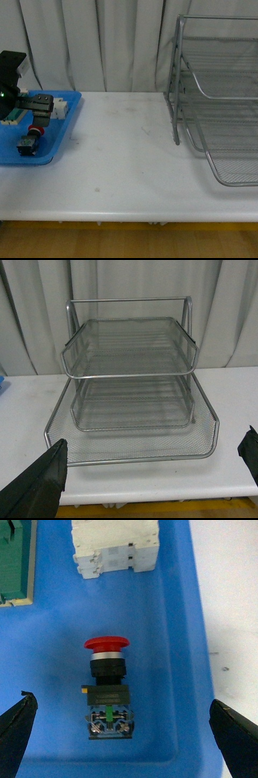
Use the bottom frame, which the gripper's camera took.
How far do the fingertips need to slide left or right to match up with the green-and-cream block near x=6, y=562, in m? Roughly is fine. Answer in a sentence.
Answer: I need to move sideways to line up with the green-and-cream block near x=6, y=562, and the move is 0.09 m to the left.
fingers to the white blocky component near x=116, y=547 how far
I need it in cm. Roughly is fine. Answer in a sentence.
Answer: From the fingertips, the distance to the white blocky component near x=116, y=547 comes to 14 cm.
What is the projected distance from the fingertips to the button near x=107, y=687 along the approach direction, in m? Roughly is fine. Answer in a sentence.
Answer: The axial distance from the jaws to the button near x=107, y=687 is 0.05 m.
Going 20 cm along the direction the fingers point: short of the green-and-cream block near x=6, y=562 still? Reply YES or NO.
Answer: NO
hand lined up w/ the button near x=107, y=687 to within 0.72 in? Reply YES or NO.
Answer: NO
